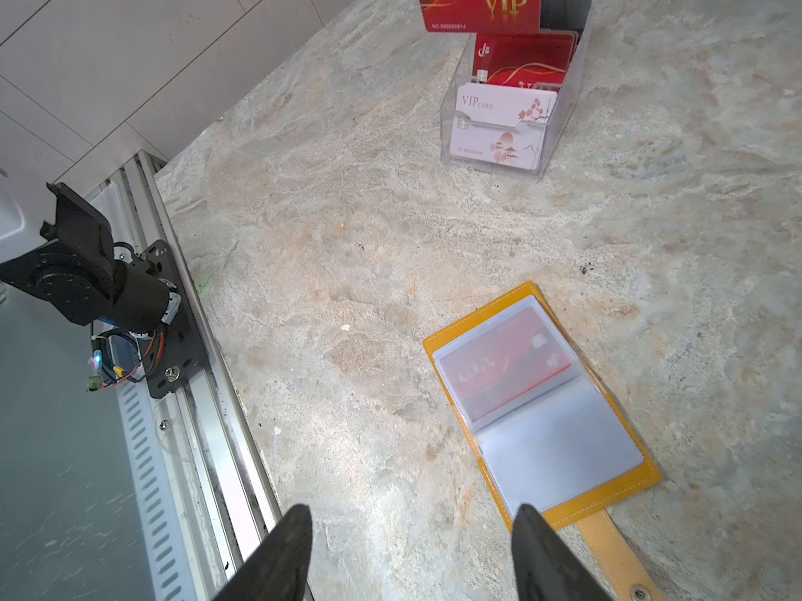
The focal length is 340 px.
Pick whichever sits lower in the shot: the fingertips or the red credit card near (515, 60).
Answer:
The fingertips.
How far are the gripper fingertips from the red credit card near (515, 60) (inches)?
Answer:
Approximately 14.4 inches.
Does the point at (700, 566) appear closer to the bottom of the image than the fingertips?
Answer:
Yes.
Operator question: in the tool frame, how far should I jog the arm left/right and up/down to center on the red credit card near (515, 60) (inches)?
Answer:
Right: 4.1 inches, up: 5.9 inches.
